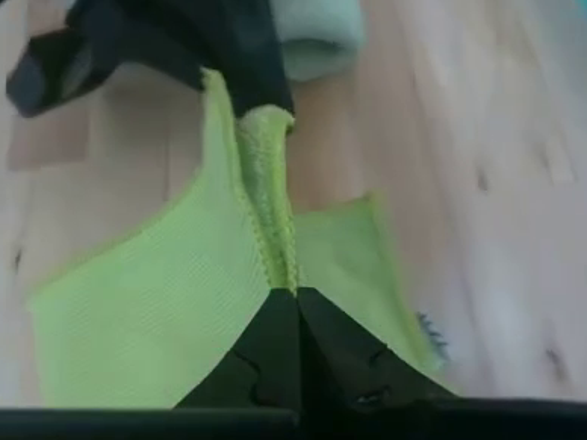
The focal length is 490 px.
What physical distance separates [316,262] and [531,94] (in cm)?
12.2

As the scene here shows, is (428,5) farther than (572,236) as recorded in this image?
Yes

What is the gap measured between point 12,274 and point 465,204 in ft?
0.681

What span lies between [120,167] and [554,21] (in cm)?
21.6

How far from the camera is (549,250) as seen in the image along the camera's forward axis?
20.4cm

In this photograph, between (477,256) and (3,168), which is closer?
(477,256)

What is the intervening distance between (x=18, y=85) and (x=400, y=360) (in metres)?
0.202

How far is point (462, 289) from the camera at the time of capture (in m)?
0.201

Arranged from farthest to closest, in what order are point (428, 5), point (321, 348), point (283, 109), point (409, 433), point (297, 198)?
point (428, 5) > point (297, 198) > point (283, 109) > point (321, 348) > point (409, 433)

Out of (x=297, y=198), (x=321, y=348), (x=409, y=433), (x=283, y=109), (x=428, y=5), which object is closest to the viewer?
(x=409, y=433)

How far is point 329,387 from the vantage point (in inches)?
2.87

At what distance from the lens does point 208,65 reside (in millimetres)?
186

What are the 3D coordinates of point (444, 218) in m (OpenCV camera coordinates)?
(0.061, -0.001, 0.212)

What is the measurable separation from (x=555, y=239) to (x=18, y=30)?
0.302 m

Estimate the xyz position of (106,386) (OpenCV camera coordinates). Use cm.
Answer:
(-7.7, 6.8, 19.3)

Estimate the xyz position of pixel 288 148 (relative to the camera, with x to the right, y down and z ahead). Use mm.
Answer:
(-3, -33, 231)

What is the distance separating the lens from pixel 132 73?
25.6 centimetres

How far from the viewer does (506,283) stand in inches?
7.90

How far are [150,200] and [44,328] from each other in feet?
0.245

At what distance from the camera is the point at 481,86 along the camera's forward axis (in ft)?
0.764

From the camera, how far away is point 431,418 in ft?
0.148

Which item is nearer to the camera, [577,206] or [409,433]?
[409,433]

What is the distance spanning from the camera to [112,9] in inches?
6.80
